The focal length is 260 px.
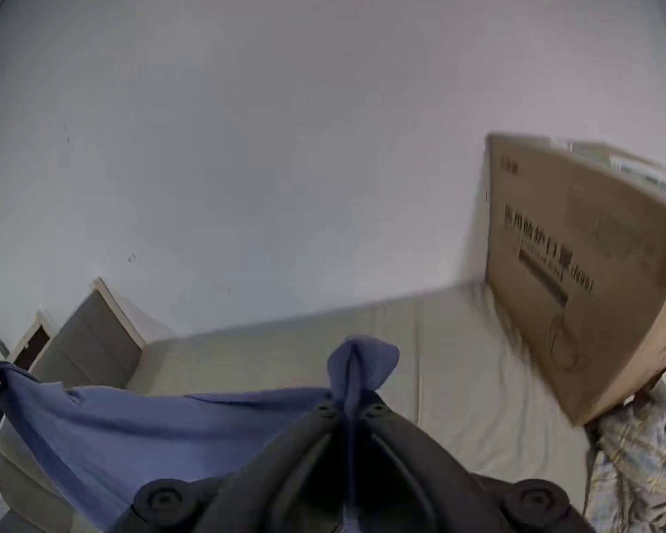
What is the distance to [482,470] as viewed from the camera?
0.357 m

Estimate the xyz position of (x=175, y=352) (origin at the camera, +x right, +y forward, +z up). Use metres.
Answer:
(-0.649, 0.919, -0.338)

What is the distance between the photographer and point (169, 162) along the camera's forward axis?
66.2 cm

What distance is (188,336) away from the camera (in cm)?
99.2

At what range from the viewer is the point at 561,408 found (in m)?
0.390

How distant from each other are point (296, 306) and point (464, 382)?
60.1 cm

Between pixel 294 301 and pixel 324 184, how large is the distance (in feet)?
1.361

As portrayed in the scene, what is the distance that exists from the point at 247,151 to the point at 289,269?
388 mm

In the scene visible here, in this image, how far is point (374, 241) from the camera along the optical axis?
2.635ft

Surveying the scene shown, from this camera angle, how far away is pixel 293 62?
542mm

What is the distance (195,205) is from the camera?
0.735 meters

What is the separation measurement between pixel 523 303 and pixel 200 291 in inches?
41.63

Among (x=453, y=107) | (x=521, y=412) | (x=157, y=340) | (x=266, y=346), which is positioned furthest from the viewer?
(x=157, y=340)

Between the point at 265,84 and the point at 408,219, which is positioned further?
the point at 408,219

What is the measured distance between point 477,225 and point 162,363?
128.6 cm

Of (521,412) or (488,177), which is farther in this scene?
(488,177)

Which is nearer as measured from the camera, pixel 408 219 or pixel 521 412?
pixel 521 412

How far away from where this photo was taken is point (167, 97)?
56.1 cm

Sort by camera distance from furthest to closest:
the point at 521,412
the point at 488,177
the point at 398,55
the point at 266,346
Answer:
the point at 266,346
the point at 488,177
the point at 398,55
the point at 521,412

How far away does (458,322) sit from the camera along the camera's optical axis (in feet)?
2.370

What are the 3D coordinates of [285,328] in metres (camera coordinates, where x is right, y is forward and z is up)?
(-0.168, 0.897, -0.215)

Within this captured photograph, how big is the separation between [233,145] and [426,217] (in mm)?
600

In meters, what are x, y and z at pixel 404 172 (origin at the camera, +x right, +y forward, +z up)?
(0.197, 0.696, 0.267)
